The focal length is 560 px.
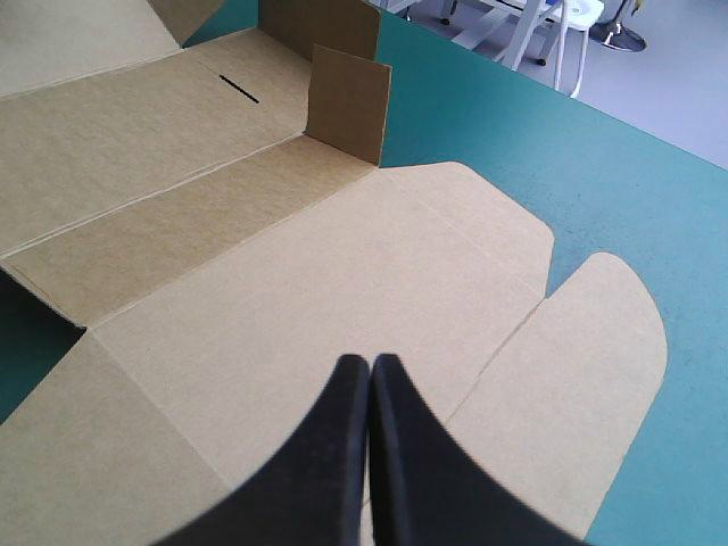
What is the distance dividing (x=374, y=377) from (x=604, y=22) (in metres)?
2.96

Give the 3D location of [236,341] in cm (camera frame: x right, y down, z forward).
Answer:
(-8.1, 6.1, 36.3)

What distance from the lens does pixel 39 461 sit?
0.937ft

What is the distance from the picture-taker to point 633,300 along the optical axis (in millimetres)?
482

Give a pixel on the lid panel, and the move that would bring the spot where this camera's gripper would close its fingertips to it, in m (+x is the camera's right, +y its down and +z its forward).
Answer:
(284, 296), offset (-0.056, 0.002, 0.276)

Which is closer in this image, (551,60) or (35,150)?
(35,150)

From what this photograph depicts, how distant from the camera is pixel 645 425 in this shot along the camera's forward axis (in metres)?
0.39

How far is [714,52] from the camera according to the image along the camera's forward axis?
276.5 centimetres

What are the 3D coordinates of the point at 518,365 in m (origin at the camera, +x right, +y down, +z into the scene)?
(0.111, 0.084, 0.402)

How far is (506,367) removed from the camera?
39.9 cm

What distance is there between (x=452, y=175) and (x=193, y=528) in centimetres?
51.7

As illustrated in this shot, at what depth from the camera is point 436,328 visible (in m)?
0.41

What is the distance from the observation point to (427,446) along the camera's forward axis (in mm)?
83

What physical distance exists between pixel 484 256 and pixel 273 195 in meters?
0.19

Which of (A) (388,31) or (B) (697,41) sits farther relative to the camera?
(B) (697,41)

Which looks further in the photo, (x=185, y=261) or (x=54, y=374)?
(x=185, y=261)

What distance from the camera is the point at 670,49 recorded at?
8.712 ft

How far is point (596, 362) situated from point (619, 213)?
0.21 m
